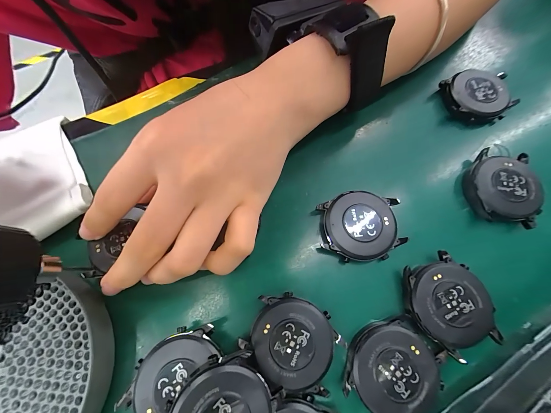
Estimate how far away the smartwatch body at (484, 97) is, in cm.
18.4
